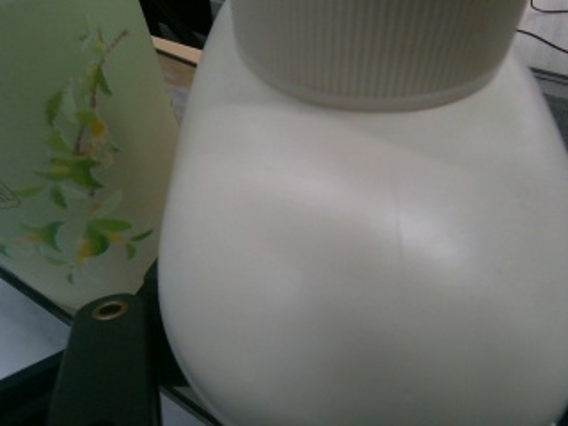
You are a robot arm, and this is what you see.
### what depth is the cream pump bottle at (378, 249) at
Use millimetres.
It's roughly 59 millimetres from the lens.

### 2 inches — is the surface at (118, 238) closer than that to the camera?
No.

